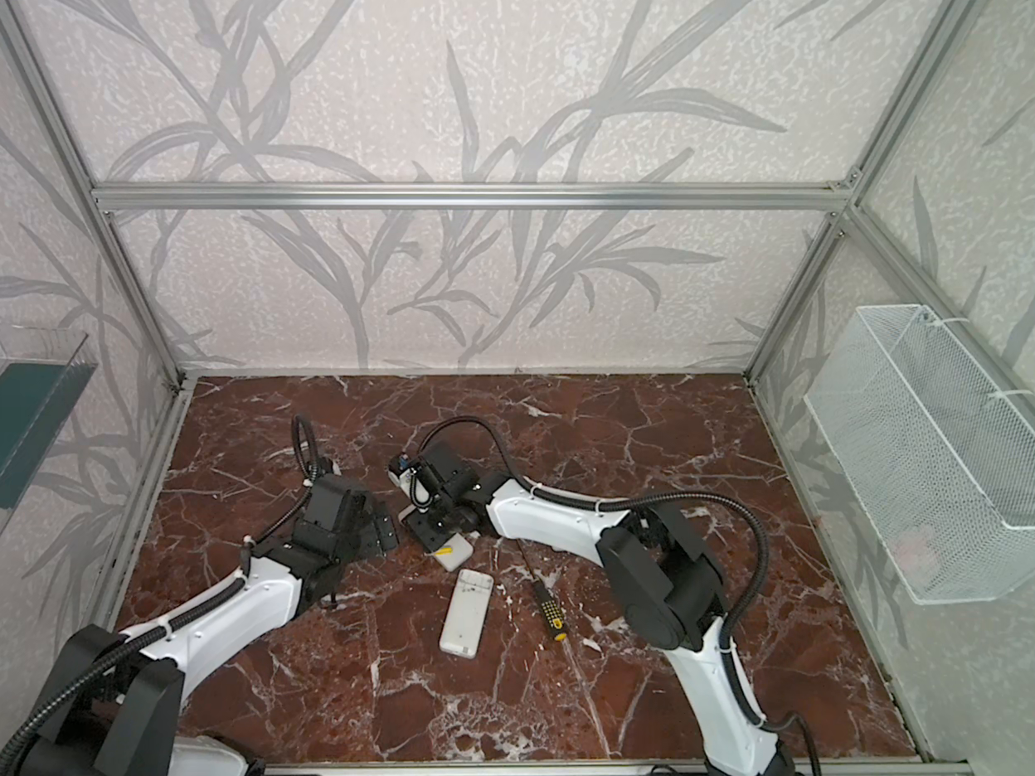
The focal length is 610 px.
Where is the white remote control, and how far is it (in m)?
(468, 609), 0.919 m
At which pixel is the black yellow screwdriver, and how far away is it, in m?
(555, 617), 0.895 m
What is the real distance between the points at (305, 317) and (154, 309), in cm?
28.0
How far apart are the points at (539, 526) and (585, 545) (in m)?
0.064
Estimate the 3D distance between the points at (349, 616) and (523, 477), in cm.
37.9
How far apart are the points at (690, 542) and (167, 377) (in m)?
1.061
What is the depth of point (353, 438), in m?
1.150
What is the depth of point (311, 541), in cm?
69.7
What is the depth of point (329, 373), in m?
1.256
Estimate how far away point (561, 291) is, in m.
1.151
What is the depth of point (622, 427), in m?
1.166
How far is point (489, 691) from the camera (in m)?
0.855
